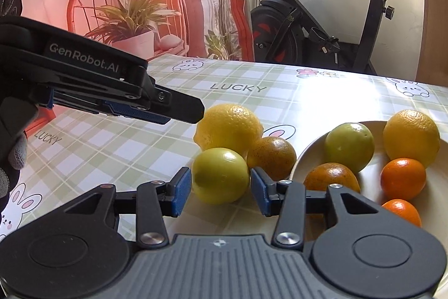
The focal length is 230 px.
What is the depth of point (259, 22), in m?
1.187
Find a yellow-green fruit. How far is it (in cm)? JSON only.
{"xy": [219, 174], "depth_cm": 13.7}
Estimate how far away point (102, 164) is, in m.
0.242
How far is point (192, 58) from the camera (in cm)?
55.2
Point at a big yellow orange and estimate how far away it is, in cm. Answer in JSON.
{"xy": [228, 127], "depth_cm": 19.7}
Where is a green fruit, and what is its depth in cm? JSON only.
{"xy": [350, 146], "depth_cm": 15.9}
